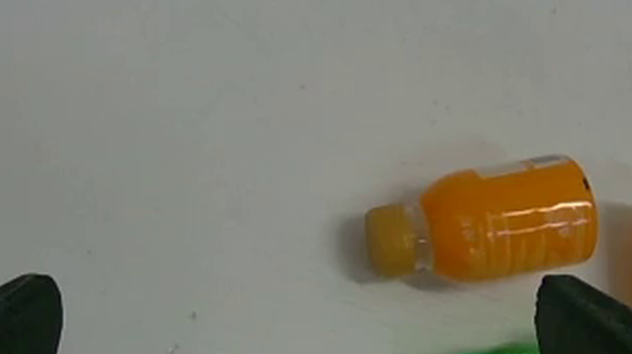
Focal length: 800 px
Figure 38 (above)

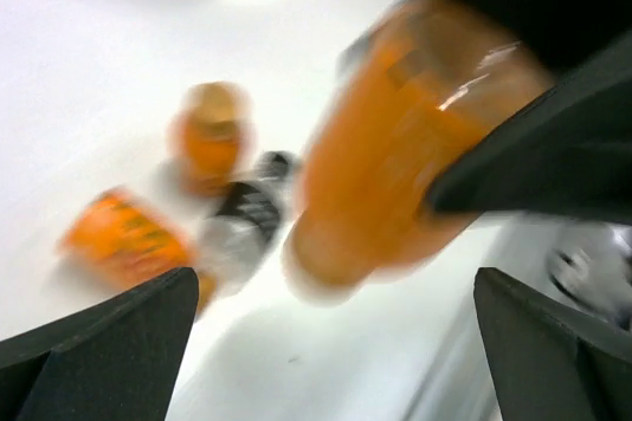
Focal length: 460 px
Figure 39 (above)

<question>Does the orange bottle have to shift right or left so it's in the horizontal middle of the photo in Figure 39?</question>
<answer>Right</answer>
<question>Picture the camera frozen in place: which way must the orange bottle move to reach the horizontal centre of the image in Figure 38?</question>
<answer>Left</answer>
